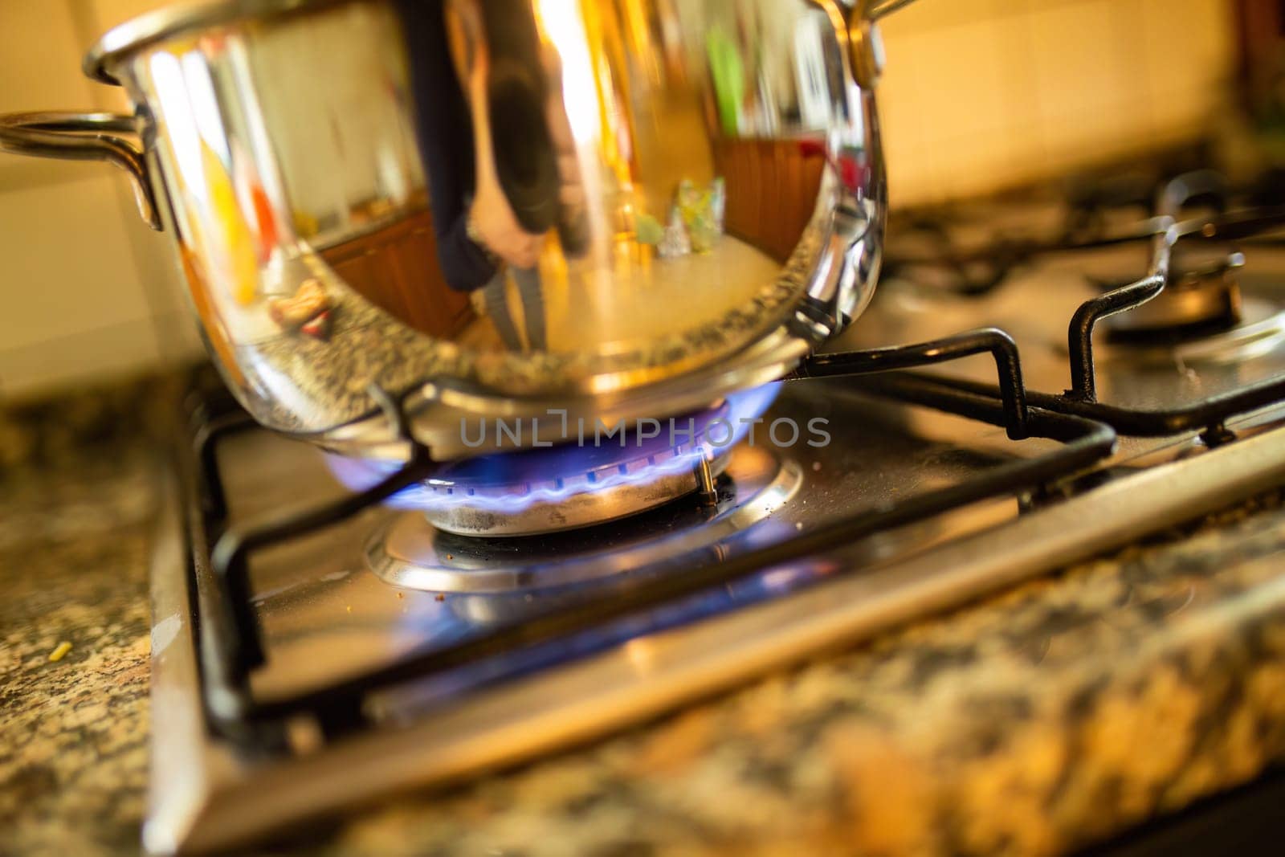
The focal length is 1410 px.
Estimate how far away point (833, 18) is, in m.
0.422
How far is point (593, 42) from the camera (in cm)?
37.4
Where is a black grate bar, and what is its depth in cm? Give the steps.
Pixel: (734, 569)
Edges: (246, 717), (1107, 428)
Span in pixels = √((1107 − 246)² + (717 − 428)²) = 908 px
True span ≈ 23.0 cm
Distance from the camera = focal length × true span / span in pixels = 1410 × 23.0 / 908 = 35.7 cm
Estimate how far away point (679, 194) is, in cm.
39.0
